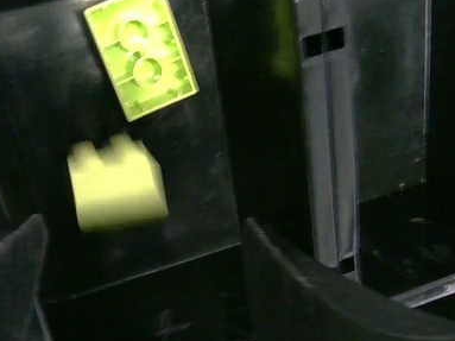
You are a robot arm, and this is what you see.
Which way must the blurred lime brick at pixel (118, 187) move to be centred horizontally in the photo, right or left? Right
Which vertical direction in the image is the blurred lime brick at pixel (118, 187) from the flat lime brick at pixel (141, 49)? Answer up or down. Down
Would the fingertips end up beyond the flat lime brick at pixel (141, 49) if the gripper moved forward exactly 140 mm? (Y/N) Y
